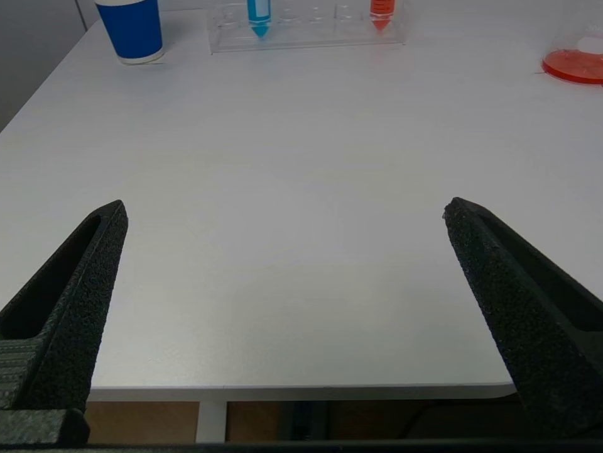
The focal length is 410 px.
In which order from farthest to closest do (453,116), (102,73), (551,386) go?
(102,73)
(453,116)
(551,386)

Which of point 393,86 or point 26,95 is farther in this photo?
point 26,95

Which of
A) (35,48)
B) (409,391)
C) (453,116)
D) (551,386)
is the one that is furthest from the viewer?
(35,48)

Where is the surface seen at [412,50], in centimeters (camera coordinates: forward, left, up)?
(49.6, -13.1, 20.9)

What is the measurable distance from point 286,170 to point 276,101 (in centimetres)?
11.6

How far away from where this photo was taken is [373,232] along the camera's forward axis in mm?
296

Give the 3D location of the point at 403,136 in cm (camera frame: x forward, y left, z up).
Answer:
(37.9, -9.2, 8.1)

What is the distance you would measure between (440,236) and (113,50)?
48.2 cm

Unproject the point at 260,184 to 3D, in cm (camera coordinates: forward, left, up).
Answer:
(33.3, 3.5, 3.5)

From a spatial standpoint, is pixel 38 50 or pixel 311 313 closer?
pixel 311 313

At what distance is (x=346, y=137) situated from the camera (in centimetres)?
37.8

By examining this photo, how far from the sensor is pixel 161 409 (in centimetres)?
24.7

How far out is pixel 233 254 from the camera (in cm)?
28.1

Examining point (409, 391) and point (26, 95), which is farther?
point (26, 95)

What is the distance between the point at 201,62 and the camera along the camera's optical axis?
19.20 inches

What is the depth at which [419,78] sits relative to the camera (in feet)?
1.48

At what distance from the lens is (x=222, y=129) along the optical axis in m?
0.39

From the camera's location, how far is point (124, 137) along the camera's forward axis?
1.253 ft

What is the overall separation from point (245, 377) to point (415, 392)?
0.296ft

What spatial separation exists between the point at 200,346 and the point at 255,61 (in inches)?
14.48

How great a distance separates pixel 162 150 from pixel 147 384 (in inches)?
8.84

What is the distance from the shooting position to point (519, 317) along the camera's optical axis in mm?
91

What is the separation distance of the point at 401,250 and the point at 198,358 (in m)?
0.15
